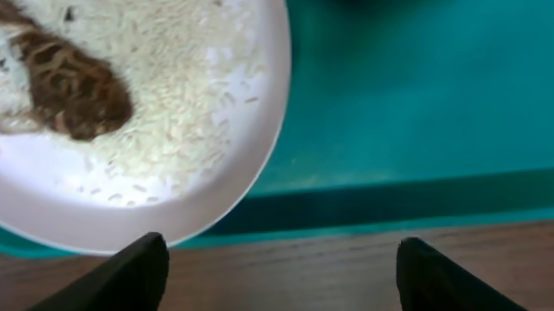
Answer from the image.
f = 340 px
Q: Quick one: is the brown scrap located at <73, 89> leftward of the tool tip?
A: yes
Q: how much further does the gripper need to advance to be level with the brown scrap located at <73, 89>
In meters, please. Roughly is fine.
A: 0.05 m
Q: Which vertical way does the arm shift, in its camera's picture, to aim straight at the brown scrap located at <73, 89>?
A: up
